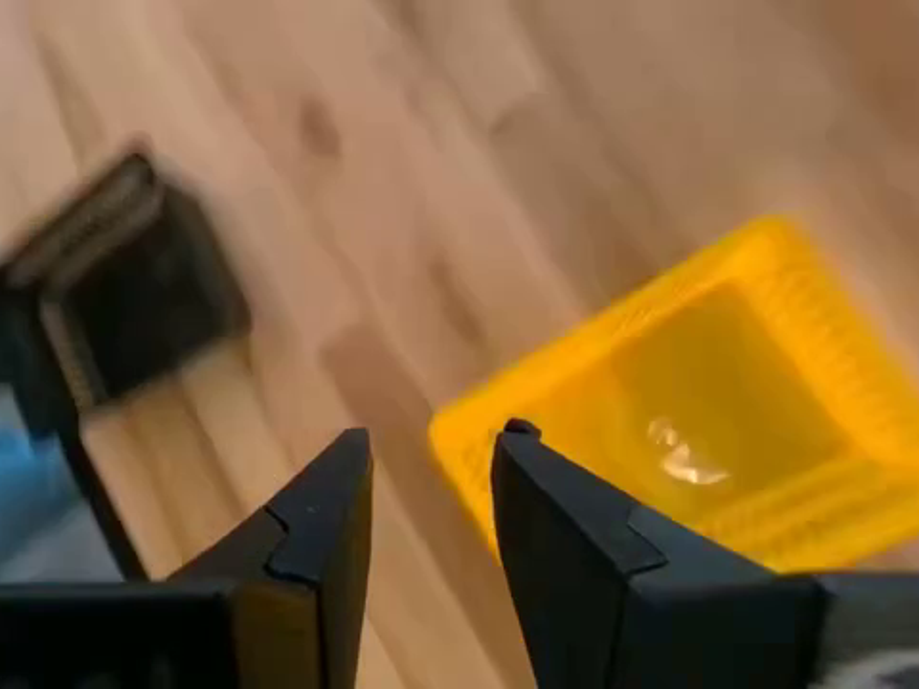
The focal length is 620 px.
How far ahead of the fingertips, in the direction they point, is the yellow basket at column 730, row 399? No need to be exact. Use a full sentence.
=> The fingertips would draw even with the yellow basket at column 730, row 399 after a forward move of 147 mm.
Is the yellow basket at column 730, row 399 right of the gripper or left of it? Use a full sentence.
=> Relative to the gripper, the yellow basket at column 730, row 399 is on the right.
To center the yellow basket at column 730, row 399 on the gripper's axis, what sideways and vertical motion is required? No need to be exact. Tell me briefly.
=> Shift 142 mm right and 59 mm down.
